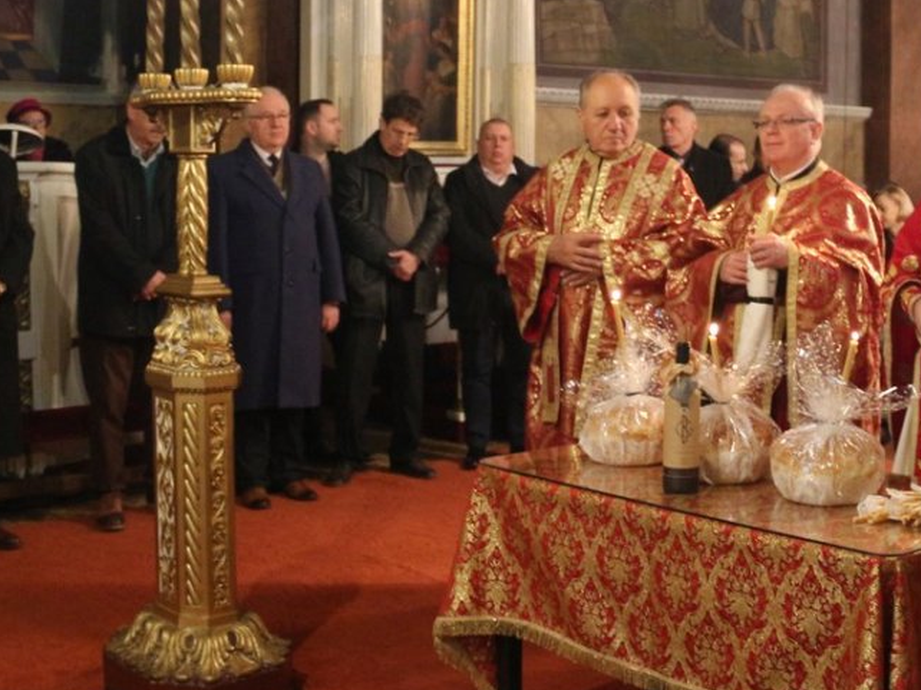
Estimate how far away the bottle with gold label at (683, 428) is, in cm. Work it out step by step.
Edge pixels: (681, 342), (680, 494)
Physical span ≈ 32.3 cm
Span in the image = √((681 − 680)² + (494 − 342)²) = 152 px
Focal length ≈ 1530 px
Distance from the camera = focal length × physical span ÷ span in the image = 1530 × 32.3 ÷ 152 = 325.1 cm
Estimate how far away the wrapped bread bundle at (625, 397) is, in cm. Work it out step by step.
Edge pixels: (638, 311), (619, 466)
Physical span ≈ 36.7 cm
Span in the image = √((638 − 619)² + (466 − 311)²) = 156 px
Distance from the camera = focal length × physical span ÷ span in the image = 1530 × 36.7 ÷ 156 = 359.9 cm
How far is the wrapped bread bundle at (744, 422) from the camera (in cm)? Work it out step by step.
Edge pixels: (732, 361), (737, 485)
Physical span ≈ 27.4 cm
Span in the image = √((737 − 732)² + (485 − 361)²) = 124 px
Distance from the camera = focal length × physical span ÷ span in the image = 1530 × 27.4 ÷ 124 = 338.1 cm
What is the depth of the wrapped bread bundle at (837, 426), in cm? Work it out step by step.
Edge pixels: (828, 327), (788, 501)
Physical span ≈ 37.0 cm
Span in the image = √((828 − 788)² + (501 − 327)²) = 179 px
Distance from the camera = focal length × physical span ÷ span in the image = 1530 × 37.0 ÷ 179 = 316.3 cm
